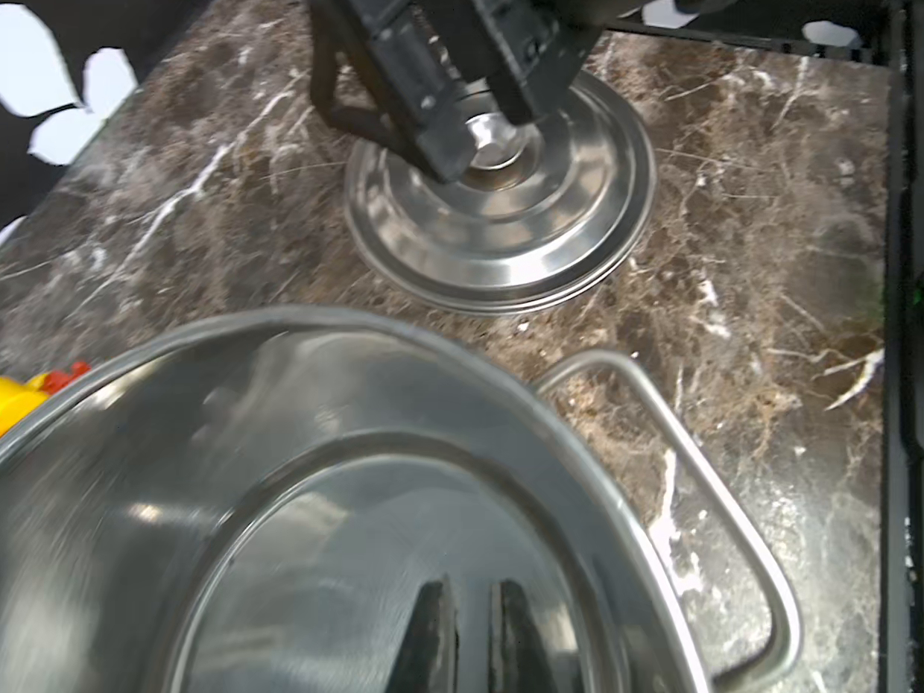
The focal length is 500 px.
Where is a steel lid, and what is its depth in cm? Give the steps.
Pixel: (502, 241)
Edges: (368, 262), (647, 139)
Span in the image = sqrt((647 - 368)**2 + (262 - 139)**2) = 305 px
True span ~ 25.3 cm
Depth = focal length * true span / span in the image = 500 * 25.3 / 305 = 41.5 cm
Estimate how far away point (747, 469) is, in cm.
30.4
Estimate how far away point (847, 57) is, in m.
0.468
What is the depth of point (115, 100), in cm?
55.8
